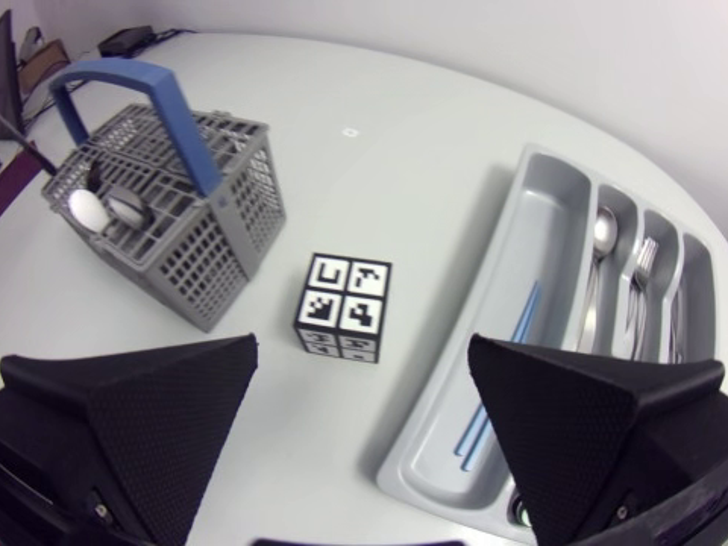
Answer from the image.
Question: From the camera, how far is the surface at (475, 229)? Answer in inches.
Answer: Approximately 13.4 inches.

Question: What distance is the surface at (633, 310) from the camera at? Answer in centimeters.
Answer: It's roughly 27.9 centimeters from the lens.

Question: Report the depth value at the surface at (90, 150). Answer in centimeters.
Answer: 24.6 centimeters, roughly.

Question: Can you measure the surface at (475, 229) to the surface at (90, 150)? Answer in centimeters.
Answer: It's about 40.5 centimeters.

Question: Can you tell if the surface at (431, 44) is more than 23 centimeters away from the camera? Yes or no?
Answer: Yes.

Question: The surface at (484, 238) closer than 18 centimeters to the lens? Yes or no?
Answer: No.

